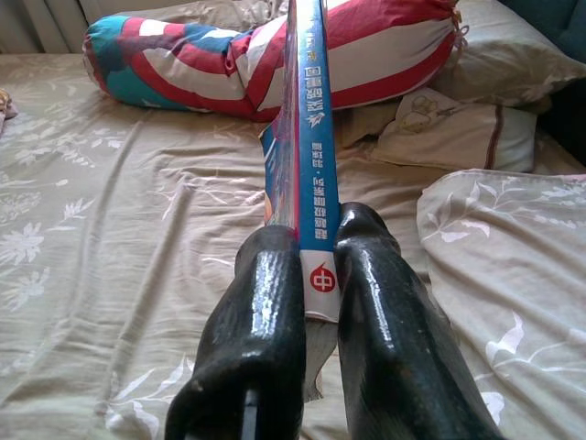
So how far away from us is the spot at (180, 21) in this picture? 104.1 cm.
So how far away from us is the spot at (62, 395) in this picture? 40.6 cm.
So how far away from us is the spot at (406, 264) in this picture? 7.2 cm.
